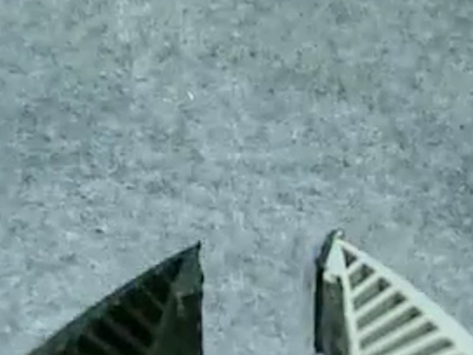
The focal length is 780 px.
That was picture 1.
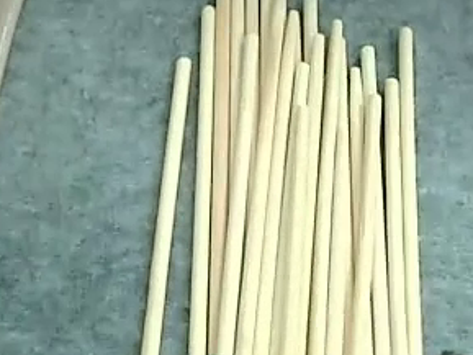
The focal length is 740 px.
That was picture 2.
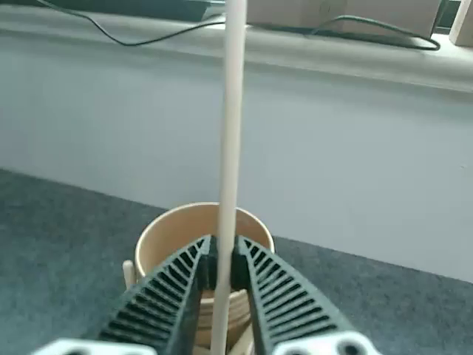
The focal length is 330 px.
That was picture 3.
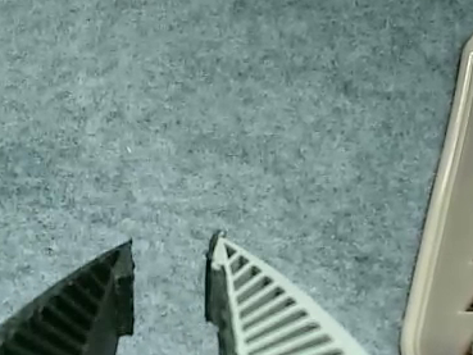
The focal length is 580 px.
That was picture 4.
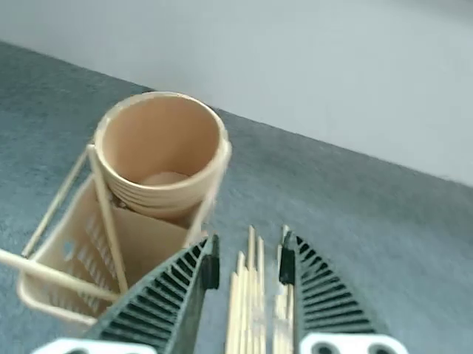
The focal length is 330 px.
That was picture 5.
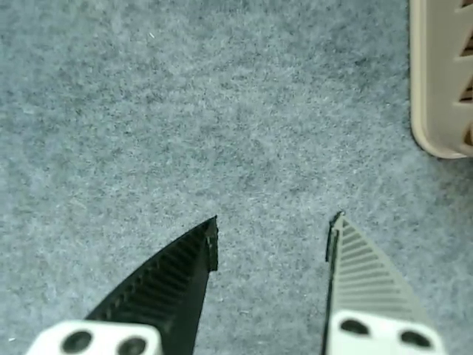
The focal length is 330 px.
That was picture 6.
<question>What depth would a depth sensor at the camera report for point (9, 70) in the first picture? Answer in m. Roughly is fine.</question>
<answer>Looks like 0.21 m.</answer>
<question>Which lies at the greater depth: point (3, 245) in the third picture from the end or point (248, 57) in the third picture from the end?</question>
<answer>Point (248, 57) in the third picture from the end.</answer>
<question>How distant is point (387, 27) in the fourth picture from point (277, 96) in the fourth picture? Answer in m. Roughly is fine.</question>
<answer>Around 0.05 m.</answer>
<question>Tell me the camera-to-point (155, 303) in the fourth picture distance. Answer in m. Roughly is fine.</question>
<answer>That's 0.19 m.</answer>
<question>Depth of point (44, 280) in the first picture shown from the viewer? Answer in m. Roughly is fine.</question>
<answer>Maybe 0.21 m.</answer>
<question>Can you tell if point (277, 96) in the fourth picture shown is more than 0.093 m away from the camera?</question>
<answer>yes</answer>
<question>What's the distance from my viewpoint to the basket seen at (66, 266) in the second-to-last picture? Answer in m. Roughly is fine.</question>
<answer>I'd estimate 0.21 m.</answer>
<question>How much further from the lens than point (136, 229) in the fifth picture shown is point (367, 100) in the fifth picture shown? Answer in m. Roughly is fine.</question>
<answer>Approximately 0.19 m.</answer>
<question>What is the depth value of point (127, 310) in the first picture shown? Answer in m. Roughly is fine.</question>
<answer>Somewhere near 0.12 m.</answer>
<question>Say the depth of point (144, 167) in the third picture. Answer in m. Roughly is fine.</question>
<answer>It's 0.48 m away.</answer>
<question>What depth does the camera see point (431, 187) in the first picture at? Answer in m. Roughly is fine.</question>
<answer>Depth: 0.21 m.</answer>
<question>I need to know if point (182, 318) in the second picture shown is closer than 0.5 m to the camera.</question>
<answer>yes</answer>
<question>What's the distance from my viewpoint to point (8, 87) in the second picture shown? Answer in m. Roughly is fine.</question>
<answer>The camera is 0.27 m from point (8, 87) in the second picture shown.</answer>
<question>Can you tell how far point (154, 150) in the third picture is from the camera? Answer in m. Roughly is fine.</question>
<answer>Roughly 0.46 m.</answer>
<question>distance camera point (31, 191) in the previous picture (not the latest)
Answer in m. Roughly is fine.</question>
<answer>Close to 0.37 m.</answer>
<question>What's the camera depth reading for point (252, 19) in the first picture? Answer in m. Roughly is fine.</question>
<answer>Point (252, 19) in the first picture sits about 0.22 m away.</answer>
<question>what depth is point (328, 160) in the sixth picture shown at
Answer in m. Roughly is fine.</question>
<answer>It's 0.15 m away.</answer>
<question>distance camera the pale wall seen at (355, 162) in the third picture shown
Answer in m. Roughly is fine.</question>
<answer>Its depth is about 0.39 m.</answer>
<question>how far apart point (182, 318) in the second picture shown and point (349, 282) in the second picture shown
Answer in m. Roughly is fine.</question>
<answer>0.06 m</answer>
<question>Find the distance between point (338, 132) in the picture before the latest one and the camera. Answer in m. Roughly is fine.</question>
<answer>It's about 0.48 m away.</answer>
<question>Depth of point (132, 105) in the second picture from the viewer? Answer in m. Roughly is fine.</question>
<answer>I'd estimate 0.27 m.</answer>
